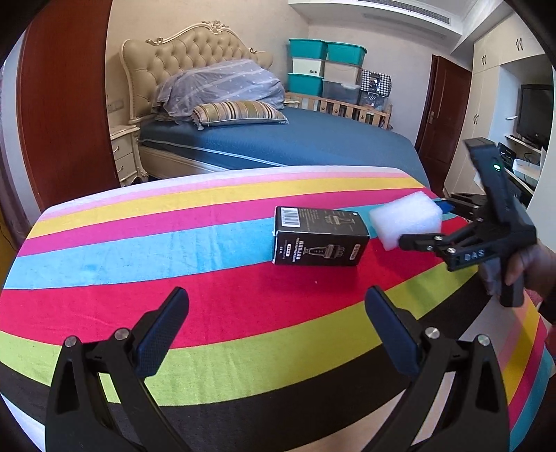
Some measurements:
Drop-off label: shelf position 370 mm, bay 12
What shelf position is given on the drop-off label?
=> 370 mm
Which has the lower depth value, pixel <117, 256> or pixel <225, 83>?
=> Pixel <117, 256>.
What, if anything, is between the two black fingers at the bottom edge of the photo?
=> Nothing
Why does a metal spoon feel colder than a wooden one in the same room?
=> Metal conducts heat away from your hand faster than wood does.
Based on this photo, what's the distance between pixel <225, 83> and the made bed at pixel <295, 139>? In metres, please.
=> 0.951 m.
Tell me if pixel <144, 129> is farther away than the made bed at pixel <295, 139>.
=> Yes.
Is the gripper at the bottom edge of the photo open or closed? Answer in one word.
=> Open
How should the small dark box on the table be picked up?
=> Grip its sides gently without crushing it
